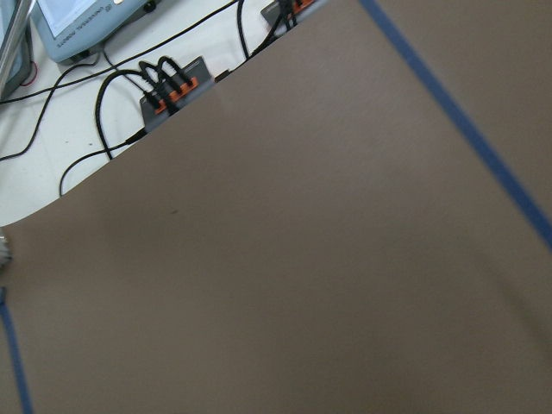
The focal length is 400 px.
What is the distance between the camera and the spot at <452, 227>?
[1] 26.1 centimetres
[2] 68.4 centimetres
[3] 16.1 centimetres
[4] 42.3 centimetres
[1] 26.1 centimetres

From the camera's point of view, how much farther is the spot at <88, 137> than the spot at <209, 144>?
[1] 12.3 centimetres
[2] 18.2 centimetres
[2] 18.2 centimetres

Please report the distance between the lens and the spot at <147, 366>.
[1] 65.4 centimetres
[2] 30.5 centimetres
[2] 30.5 centimetres

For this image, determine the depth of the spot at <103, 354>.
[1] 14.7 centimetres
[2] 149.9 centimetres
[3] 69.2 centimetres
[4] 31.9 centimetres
[4] 31.9 centimetres

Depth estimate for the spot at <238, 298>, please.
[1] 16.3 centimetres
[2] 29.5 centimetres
[2] 29.5 centimetres

